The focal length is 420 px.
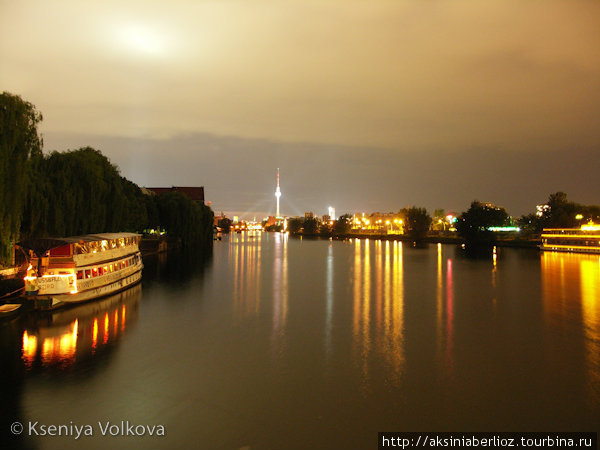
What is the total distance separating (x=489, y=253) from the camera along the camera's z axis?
6512cm

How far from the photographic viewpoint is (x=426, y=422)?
8.70 meters

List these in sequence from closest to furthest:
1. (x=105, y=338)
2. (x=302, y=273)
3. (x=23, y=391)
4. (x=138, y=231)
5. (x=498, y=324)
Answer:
1. (x=23, y=391)
2. (x=105, y=338)
3. (x=498, y=324)
4. (x=302, y=273)
5. (x=138, y=231)

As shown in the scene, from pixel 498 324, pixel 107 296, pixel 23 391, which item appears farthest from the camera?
pixel 107 296

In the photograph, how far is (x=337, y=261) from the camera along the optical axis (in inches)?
1885

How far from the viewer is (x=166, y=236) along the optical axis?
6259 centimetres

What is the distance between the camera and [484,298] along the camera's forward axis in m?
23.7

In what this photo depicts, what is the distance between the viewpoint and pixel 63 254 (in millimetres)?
19281

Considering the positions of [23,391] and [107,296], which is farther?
[107,296]

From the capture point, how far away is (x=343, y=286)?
27.9 meters

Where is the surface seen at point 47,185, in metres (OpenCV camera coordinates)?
(-13.99, -2.19, 23.33)

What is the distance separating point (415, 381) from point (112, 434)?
23.4 feet

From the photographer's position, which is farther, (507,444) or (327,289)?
(327,289)

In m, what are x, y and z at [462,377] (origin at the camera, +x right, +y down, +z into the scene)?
(4.33, 4.06, 11.20)

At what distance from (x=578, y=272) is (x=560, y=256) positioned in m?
23.0

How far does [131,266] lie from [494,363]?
71.6ft

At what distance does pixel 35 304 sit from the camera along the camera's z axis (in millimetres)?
17875

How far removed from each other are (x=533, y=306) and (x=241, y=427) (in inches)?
727

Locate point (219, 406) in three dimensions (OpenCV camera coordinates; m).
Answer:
(-1.78, 4.01, 9.29)

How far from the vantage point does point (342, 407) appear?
930 centimetres

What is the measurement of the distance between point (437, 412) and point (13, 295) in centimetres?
1880

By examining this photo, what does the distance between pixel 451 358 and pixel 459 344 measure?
1.76 m
